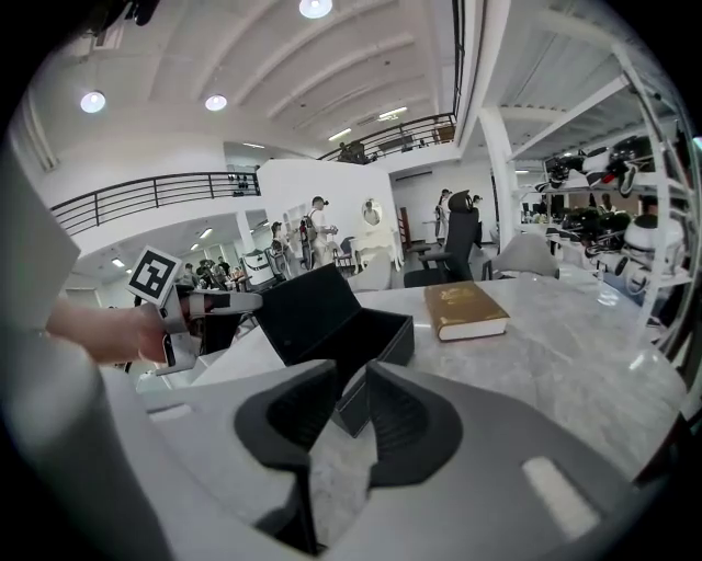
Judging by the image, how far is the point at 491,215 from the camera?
3992 millimetres

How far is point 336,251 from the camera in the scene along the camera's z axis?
13.091 feet

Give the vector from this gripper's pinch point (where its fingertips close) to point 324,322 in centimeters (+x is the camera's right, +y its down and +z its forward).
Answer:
(-4.3, 2.6, 19.1)

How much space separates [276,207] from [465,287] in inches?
202.73

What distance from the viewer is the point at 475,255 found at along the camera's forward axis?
330.2cm

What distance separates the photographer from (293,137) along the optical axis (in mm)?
5506

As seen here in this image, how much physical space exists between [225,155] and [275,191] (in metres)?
2.862

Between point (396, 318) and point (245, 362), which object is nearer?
point (396, 318)

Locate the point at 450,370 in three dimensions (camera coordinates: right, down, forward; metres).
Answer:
(0.182, 0.168, 0.257)

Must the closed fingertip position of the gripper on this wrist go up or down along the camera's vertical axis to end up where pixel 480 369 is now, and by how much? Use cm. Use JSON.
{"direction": "down", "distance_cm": 11.0}

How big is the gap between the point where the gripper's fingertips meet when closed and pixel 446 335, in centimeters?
31.1

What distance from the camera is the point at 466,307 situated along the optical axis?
348mm

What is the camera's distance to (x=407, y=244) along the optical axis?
476.6 centimetres

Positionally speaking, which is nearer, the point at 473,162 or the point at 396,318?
the point at 396,318

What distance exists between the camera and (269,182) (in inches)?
166.21

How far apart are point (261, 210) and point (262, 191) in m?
0.664

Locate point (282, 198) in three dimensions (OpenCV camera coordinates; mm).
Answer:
(-1949, -2296, 4208)

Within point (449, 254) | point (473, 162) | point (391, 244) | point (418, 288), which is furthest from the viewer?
point (473, 162)

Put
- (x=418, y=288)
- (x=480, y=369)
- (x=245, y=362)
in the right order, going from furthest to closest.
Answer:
(x=418, y=288), (x=245, y=362), (x=480, y=369)

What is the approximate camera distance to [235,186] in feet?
13.792

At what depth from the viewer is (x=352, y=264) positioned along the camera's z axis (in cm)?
402.7

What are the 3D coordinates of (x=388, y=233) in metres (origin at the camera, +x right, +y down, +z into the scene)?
(0.728, -0.900, 3.120)

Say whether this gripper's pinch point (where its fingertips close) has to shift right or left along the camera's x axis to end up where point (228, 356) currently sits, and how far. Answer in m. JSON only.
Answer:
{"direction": "left", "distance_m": 0.396}

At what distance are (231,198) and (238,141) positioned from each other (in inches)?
89.22

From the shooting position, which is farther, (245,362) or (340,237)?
(340,237)

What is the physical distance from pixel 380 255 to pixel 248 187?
228.42 inches

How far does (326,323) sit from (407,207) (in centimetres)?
561.7
